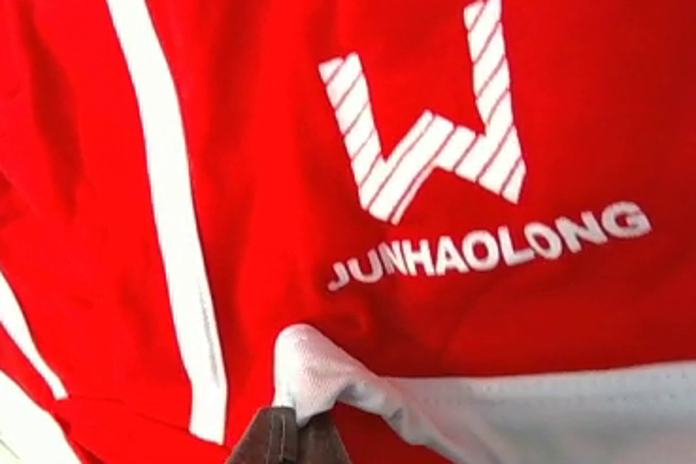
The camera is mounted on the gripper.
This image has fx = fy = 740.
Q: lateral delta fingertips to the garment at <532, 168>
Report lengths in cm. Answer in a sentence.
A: I need to move sideways to line up with the garment at <532, 168>, and the move is 3.6 centimeters right.
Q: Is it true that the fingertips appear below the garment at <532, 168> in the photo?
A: Yes.
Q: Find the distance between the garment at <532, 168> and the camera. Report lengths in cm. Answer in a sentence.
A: The garment at <532, 168> lies at roughly 11.1 centimeters from the camera.
